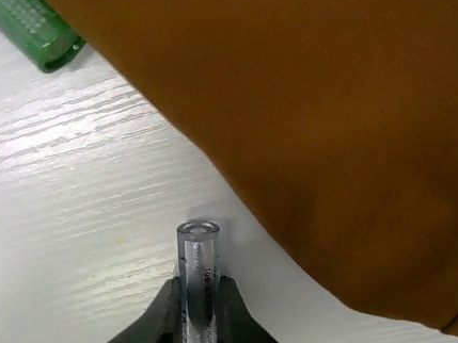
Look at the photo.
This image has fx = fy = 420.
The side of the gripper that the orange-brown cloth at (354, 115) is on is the right.
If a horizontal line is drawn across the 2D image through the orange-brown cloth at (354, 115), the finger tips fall below it.
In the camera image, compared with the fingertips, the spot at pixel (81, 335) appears lower.
